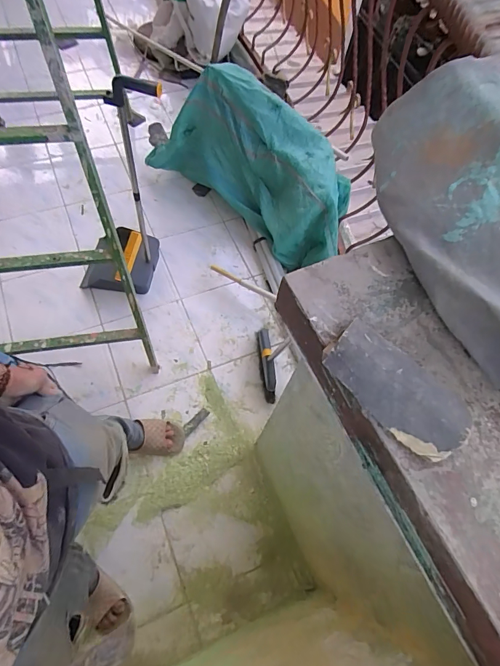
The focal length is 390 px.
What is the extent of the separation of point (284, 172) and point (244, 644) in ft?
4.734

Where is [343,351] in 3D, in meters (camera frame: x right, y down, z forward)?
(0.092, 0.018, 0.397)

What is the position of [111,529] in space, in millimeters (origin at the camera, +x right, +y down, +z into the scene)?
(-400, 562, 1106)

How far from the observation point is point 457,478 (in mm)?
372

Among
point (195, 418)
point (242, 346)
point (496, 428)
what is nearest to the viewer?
point (496, 428)

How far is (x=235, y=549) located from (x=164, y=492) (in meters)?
0.256

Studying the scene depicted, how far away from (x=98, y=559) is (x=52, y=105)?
75.26 inches

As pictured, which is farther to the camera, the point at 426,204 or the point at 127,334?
the point at 127,334

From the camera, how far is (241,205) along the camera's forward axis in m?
1.625

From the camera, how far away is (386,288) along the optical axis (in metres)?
0.458

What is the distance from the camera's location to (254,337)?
4.610ft

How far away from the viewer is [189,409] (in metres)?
1.281

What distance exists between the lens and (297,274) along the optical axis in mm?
462

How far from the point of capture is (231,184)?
1.618 m

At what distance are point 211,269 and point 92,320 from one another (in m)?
0.490

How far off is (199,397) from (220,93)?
1.167 metres

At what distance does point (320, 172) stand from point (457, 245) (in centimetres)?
113.2

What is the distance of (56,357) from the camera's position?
1.286m

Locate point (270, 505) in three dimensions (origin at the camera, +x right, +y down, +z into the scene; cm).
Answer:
(5.5, 50.2, 115.4)

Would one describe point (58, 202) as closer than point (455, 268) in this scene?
No

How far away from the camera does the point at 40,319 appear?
56.64 inches

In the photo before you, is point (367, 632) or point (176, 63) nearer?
point (367, 632)

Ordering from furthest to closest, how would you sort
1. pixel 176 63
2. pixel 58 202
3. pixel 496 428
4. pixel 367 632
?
pixel 176 63 > pixel 58 202 > pixel 367 632 > pixel 496 428
